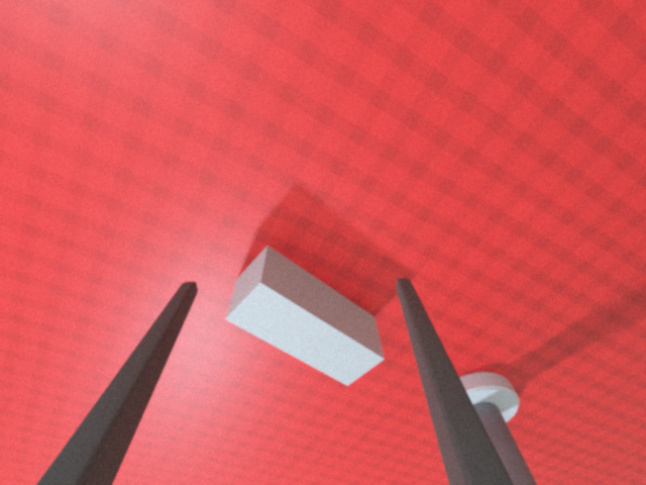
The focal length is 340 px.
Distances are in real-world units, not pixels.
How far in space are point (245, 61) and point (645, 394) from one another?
1.892 feet

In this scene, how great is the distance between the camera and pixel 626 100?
236 mm

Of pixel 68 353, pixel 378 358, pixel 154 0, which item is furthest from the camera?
pixel 68 353

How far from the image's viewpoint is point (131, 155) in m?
0.243

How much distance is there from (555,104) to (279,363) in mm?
333

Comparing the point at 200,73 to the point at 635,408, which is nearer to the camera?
the point at 200,73

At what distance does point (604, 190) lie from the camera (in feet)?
0.890

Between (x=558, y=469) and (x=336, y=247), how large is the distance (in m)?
0.530

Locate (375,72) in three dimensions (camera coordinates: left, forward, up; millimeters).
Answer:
(-35, 221, 111)

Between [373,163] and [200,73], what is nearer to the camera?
[200,73]

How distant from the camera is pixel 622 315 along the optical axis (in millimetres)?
346

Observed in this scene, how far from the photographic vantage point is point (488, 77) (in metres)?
0.225

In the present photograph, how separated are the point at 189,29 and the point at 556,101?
24.6 cm

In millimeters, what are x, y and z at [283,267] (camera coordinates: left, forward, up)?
(33, 280, -20)

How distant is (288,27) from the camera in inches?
8.13

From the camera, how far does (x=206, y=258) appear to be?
291 millimetres

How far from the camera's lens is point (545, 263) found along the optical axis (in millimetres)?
307
